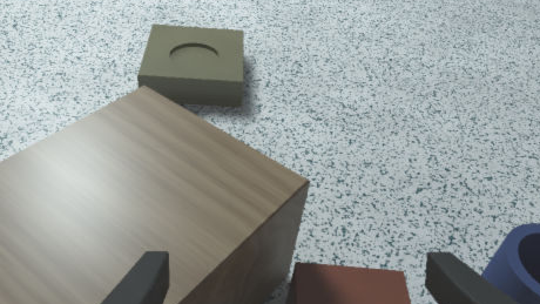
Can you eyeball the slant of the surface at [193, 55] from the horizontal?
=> ~0 deg
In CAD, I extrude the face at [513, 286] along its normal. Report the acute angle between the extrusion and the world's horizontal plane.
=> ~0 deg
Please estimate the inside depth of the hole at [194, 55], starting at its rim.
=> ~3mm
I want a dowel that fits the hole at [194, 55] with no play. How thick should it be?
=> ~33mm
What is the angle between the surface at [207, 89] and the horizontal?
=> ~90 deg
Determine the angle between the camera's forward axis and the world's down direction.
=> ~49 deg
